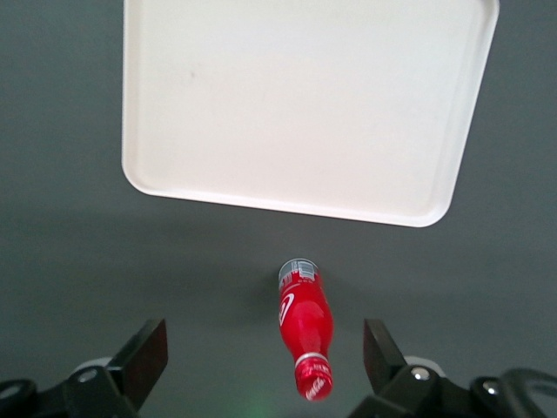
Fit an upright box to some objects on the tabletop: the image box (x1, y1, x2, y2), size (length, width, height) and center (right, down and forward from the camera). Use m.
1. red bottle: [279, 259, 333, 401]; [0.047, 0.041, 0.181]; [0.026, 0.099, 0.333] m

